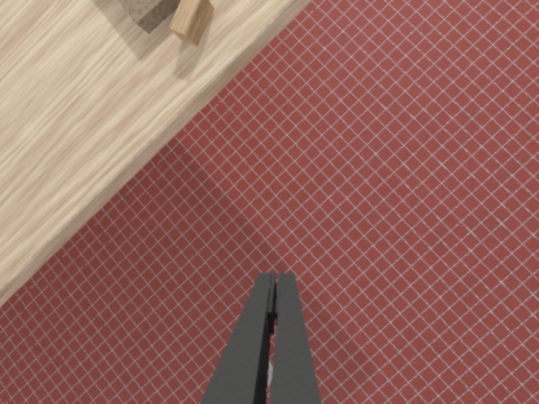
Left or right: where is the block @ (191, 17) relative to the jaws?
left

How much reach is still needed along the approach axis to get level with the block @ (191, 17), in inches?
11.2in

